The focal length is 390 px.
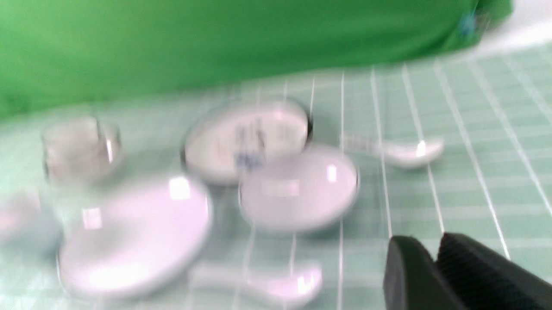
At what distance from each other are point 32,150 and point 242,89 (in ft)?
1.15

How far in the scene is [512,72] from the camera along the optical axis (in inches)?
20.45

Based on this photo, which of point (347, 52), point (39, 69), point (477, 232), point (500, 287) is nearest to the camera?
point (500, 287)

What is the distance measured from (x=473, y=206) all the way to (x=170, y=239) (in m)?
0.30

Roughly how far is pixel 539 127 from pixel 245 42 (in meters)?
0.45

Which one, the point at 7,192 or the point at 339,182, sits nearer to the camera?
the point at 339,182

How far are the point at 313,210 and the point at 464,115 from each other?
0.743 feet

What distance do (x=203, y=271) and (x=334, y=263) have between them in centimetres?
12.8

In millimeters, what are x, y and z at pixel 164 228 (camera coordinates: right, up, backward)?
(-131, -73, -429)

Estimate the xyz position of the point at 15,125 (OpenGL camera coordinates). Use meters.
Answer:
(-0.484, 0.067, -0.708)

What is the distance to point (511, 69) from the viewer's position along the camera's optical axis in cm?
52.5

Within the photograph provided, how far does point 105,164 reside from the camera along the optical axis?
1.802ft

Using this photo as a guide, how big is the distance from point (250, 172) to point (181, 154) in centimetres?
10.0

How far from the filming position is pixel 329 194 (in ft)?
1.38

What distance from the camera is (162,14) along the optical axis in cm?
64.6

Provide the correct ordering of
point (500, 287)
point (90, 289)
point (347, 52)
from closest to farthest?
point (500, 287), point (90, 289), point (347, 52)

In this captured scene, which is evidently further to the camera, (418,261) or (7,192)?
(7,192)

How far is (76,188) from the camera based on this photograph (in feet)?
1.73

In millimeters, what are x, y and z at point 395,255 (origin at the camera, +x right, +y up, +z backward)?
(30, -25, -106)

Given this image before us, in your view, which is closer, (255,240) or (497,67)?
(255,240)

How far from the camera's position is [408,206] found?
0.39 metres

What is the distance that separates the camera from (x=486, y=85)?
0.51 m

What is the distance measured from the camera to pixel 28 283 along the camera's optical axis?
0.41 meters
